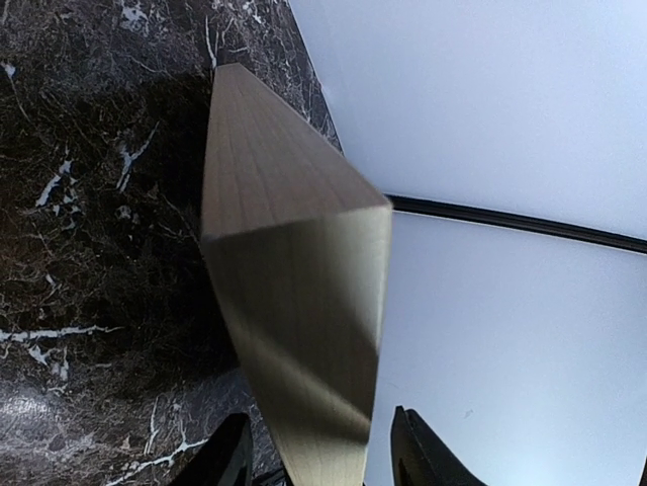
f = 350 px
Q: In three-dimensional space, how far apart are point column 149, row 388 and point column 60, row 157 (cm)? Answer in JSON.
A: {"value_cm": 23.0}
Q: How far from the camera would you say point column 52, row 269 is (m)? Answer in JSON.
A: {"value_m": 0.192}
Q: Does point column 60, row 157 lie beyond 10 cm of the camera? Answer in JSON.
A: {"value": true}
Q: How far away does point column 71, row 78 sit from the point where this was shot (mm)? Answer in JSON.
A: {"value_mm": 176}
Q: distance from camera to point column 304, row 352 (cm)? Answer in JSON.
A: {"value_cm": 6.1}
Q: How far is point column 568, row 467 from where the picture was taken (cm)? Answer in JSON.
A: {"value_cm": 55.1}
